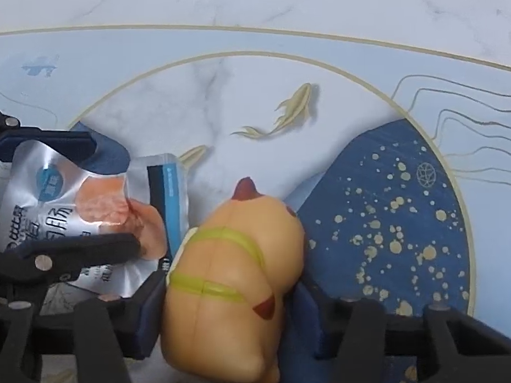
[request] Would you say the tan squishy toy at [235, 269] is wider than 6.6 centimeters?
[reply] no
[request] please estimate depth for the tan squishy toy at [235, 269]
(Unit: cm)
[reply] 12.0
